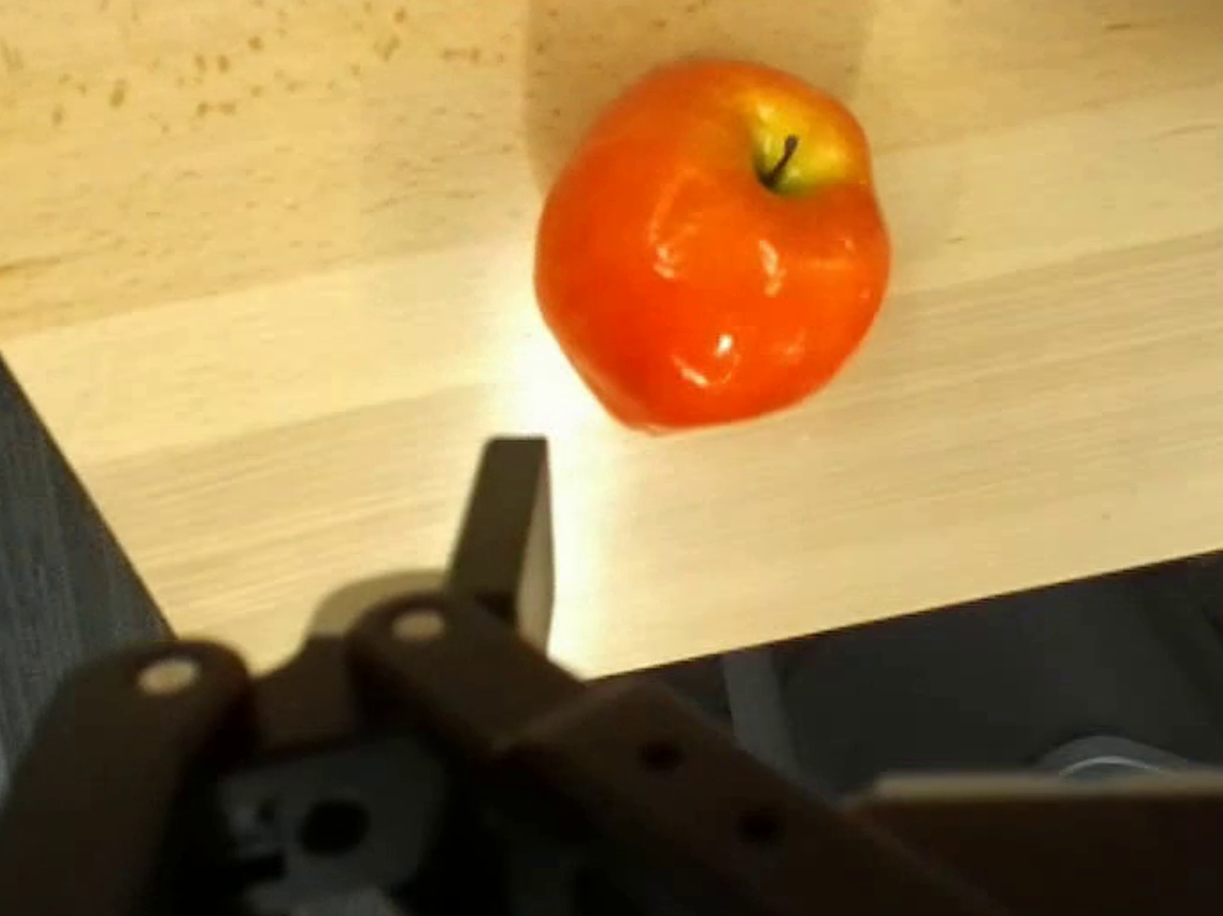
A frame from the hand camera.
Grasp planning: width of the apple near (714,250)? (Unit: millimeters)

Approximately 71 millimeters

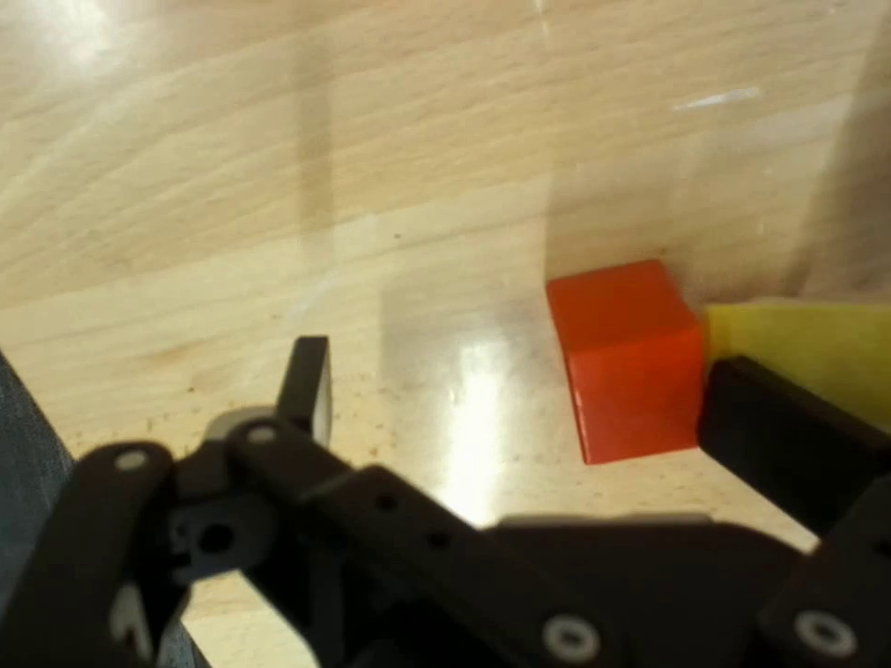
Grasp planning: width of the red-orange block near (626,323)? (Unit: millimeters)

Approximately 28 millimeters

